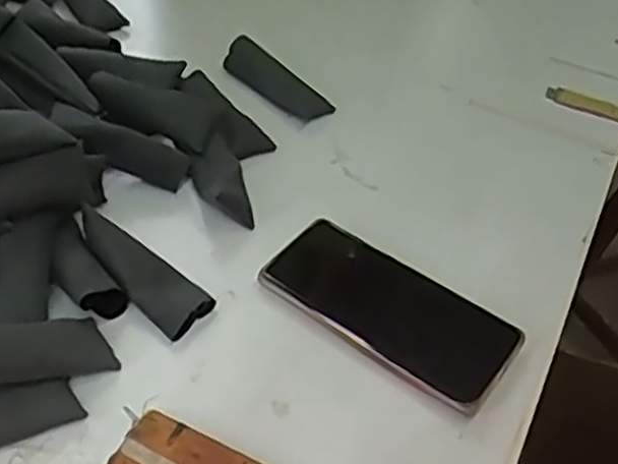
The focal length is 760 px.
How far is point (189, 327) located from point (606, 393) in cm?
60.4

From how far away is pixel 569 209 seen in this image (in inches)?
23.21

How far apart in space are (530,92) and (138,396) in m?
0.46

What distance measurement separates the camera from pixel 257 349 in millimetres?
470

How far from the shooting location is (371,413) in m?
0.45

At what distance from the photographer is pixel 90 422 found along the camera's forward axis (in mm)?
424

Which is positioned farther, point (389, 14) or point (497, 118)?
point (389, 14)

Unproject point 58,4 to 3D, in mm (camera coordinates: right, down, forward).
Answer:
(-240, -217, 718)

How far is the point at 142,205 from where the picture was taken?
557mm

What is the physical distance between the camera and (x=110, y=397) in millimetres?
436

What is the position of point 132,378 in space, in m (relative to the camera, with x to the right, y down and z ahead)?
(-0.105, 0.086, 0.447)

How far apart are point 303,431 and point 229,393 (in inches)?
1.95

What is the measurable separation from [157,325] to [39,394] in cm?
8.5

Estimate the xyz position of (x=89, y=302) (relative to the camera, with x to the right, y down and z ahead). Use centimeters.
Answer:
(-13.2, 4.3, 45.4)

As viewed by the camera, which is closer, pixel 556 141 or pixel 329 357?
pixel 329 357

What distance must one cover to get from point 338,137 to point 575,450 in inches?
20.60

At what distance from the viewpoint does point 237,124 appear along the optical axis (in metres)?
0.60

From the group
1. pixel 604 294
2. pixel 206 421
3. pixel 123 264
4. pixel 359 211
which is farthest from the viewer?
pixel 604 294

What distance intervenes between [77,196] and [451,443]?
0.898 feet

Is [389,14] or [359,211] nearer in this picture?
[359,211]

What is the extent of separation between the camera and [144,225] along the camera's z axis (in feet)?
1.79

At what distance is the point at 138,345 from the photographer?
0.46 metres

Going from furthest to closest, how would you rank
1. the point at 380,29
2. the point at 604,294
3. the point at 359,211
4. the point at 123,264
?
the point at 604,294, the point at 380,29, the point at 359,211, the point at 123,264
